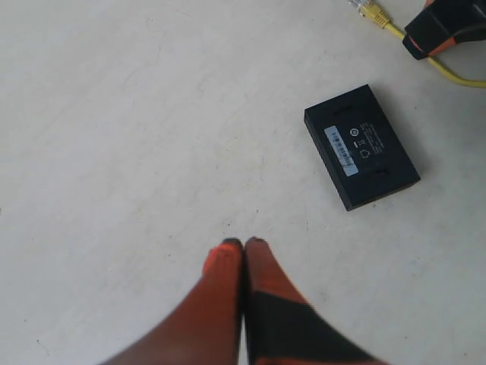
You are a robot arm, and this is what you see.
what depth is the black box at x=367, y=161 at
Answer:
I'd say 10.5 inches.
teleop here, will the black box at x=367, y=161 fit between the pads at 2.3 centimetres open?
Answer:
No.
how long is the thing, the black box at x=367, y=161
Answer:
Somewhere around 3.2 inches.
